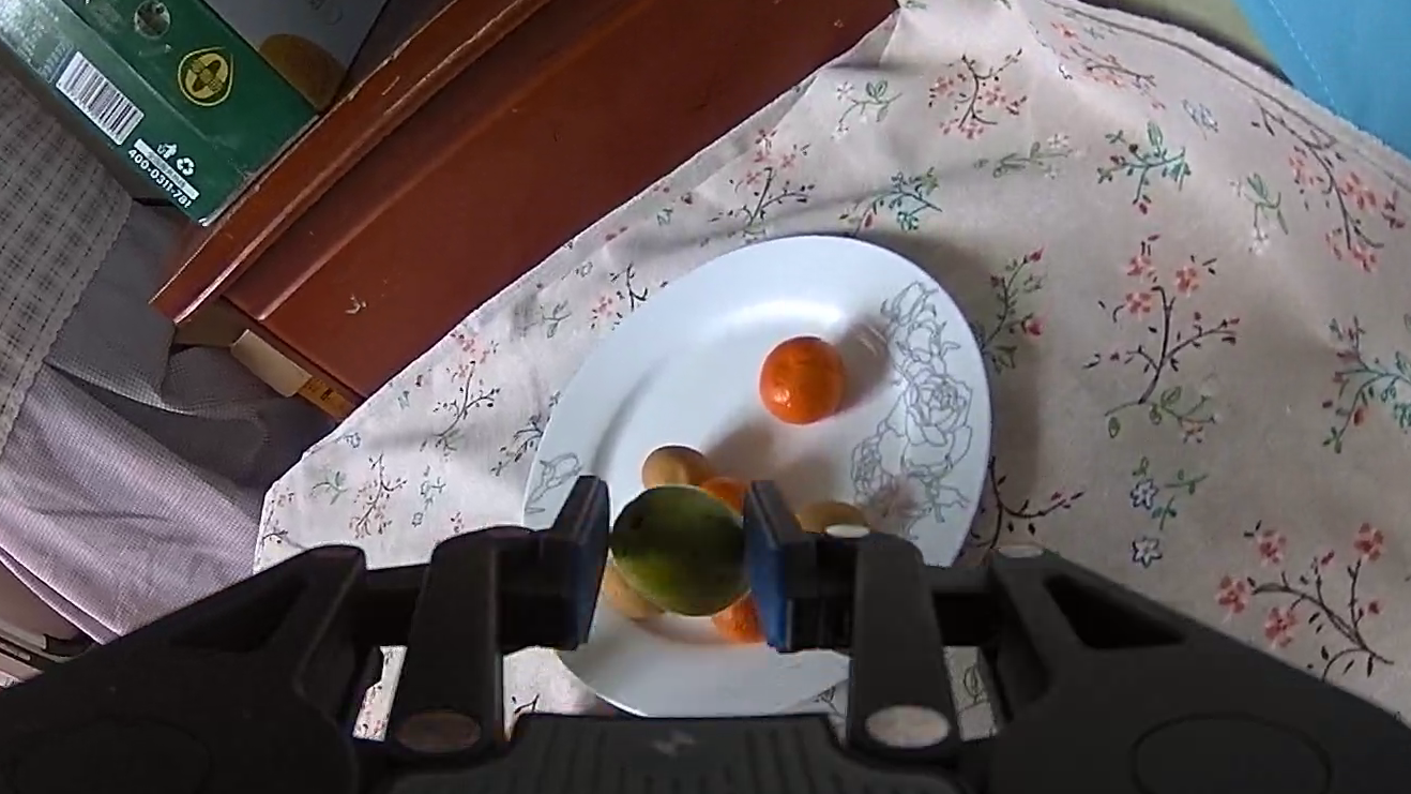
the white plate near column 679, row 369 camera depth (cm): 35.4
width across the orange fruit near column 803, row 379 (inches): 1.2
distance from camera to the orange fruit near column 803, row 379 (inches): 11.1
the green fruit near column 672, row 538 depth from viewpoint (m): 0.141
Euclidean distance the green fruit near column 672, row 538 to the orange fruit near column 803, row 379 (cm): 14.9
